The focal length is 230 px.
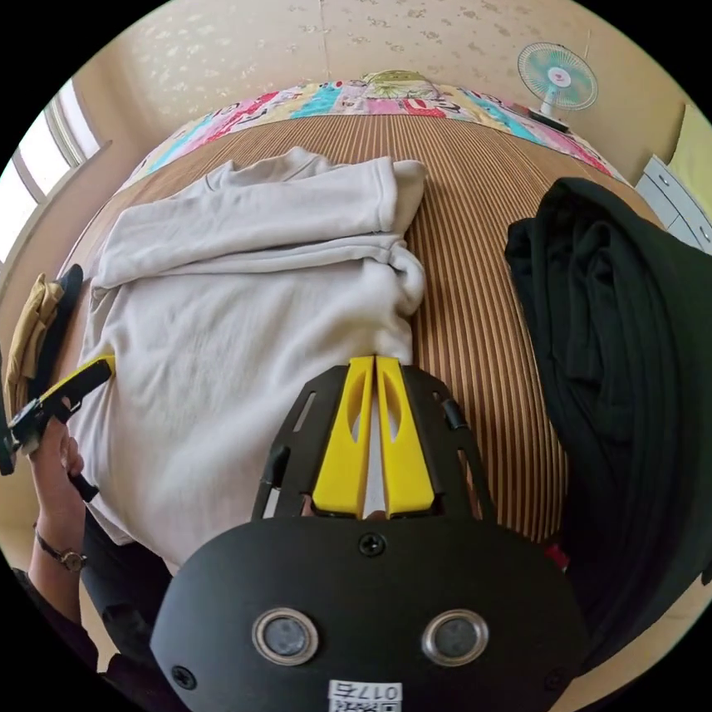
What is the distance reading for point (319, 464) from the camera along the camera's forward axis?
0.223ft

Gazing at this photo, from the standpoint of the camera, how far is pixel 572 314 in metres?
0.09

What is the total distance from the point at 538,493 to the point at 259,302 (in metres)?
0.26

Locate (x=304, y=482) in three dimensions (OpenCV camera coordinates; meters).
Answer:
(-0.016, 0.037, 0.063)

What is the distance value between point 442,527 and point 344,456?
37mm

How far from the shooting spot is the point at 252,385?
15.1 centimetres

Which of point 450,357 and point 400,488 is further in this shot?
point 450,357

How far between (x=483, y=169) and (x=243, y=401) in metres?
0.44

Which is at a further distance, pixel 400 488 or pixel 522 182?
pixel 522 182

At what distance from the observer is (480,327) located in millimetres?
164

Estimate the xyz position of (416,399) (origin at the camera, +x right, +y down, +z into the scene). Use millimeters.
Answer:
(25, 17, 91)

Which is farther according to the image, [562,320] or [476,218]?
[476,218]

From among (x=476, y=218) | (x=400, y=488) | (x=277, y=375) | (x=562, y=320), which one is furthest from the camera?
(x=476, y=218)

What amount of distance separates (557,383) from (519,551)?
115 millimetres

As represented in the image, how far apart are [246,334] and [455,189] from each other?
0.29 metres

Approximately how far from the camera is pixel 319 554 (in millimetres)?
40

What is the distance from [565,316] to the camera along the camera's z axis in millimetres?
101

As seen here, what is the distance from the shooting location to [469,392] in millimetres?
147

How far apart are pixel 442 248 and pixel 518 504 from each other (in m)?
0.22

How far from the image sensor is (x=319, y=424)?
82 mm

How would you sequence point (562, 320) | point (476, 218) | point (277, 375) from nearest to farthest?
point (562, 320), point (277, 375), point (476, 218)

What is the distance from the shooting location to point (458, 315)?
170 millimetres

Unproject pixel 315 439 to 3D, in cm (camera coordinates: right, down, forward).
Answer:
(-1.4, 2.9, 7.6)
